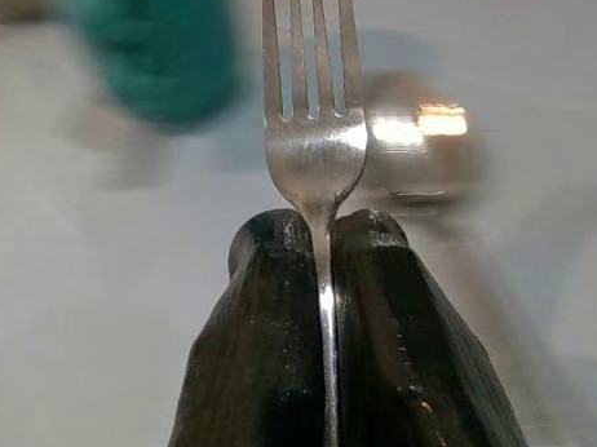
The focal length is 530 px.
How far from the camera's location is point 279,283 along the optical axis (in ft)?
0.243

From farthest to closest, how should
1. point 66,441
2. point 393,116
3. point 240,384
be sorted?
point 393,116 → point 66,441 → point 240,384

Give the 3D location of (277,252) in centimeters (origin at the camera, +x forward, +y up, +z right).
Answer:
(8.3, -0.4, -0.3)

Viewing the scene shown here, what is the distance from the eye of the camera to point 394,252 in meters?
0.080

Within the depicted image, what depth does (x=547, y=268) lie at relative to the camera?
13.9 centimetres

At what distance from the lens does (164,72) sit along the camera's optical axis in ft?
0.651

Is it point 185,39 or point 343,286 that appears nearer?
point 343,286

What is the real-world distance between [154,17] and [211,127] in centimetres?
5.0

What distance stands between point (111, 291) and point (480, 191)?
11.5 centimetres

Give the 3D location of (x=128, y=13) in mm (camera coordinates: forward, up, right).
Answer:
(175, 73, -59)

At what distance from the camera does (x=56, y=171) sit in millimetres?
217

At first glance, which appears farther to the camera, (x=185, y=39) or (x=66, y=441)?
(x=185, y=39)

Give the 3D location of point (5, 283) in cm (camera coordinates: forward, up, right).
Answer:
(17.2, -2.0, -9.9)

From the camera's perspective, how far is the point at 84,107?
0.829 feet

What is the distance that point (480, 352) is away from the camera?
0.229 feet

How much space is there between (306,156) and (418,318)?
2.27 inches

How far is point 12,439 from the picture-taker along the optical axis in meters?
0.130

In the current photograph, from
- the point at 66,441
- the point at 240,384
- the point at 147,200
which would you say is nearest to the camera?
the point at 240,384

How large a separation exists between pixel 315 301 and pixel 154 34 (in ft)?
0.484

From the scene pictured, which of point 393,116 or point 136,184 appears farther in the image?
point 136,184

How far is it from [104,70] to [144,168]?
0.040m

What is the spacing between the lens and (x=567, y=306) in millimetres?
131
